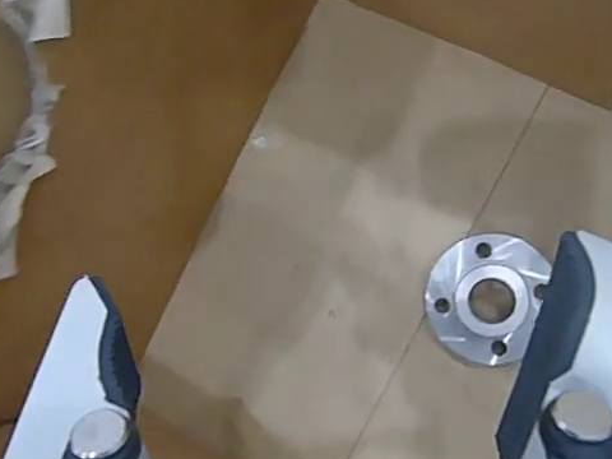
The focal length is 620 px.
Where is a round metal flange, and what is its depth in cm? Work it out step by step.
Location: (486, 284)
Opposite edges: (462, 358), (504, 234)
Span in pixels = √((504 − 462)² + (358 − 234)²) = 131 px
Real span ≈ 5.6 cm
Depth = focal length × real span ÷ span in pixels = 620 × 5.6 ÷ 131 = 26.5 cm
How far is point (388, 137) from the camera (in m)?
0.278
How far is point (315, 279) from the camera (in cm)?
28.4
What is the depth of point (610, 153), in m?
0.257
